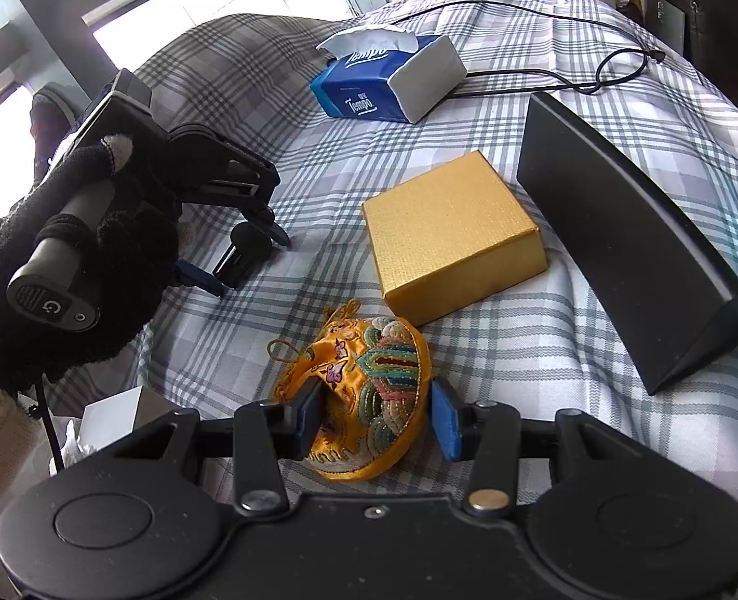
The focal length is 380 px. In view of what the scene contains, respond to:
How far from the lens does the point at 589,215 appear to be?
0.534 feet

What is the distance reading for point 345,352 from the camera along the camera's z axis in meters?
0.141

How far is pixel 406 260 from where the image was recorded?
0.650 ft

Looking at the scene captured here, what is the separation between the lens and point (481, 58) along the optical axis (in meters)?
0.391

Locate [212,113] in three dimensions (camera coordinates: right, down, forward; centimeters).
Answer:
(-18.9, -22.2, 40.0)

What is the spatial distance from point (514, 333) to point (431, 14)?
0.601m

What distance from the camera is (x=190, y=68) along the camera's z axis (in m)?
0.388

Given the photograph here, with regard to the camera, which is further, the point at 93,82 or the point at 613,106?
the point at 93,82

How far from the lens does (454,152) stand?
0.296 metres

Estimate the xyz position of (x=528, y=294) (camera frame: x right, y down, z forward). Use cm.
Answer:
(8.1, -0.3, 18.5)

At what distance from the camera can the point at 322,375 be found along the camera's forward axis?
138 mm

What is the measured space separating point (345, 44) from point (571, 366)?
0.409m

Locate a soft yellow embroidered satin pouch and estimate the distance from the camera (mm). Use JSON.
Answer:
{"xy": [367, 388], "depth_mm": 130}

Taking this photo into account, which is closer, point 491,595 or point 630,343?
point 491,595

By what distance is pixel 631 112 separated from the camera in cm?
23.8

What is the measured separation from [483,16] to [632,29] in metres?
0.237

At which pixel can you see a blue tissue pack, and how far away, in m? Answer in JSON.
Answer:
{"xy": [384, 81], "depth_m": 0.322}

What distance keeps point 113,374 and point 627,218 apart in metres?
0.394

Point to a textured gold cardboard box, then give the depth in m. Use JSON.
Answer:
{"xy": [450, 237], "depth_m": 0.194}

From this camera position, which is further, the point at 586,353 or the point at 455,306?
the point at 455,306
